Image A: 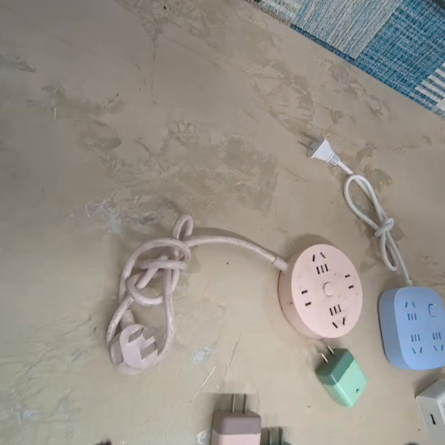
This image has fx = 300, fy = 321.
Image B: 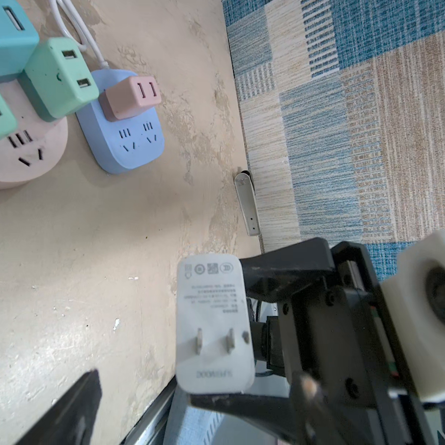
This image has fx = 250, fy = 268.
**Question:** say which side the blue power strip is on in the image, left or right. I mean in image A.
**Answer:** right

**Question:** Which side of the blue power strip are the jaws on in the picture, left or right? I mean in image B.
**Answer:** right

